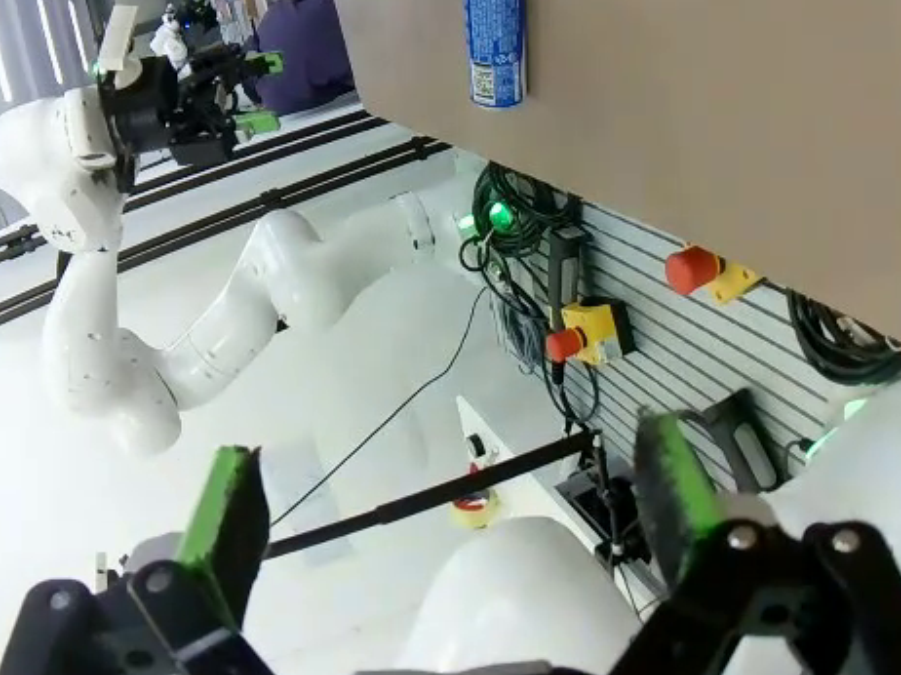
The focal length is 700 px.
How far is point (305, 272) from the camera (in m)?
0.975
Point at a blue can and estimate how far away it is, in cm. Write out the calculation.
Pixel: (494, 6)
Opposite edges: (466, 32), (524, 28)
Size in the image = √((524 − 466)² + (32 − 28)²) = 58 px
True size ≈ 5.1 cm
Depth = focal length × true size / size in the image = 700 × 5.1 / 58 = 61.6 cm
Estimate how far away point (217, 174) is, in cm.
164.1
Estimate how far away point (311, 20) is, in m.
2.103
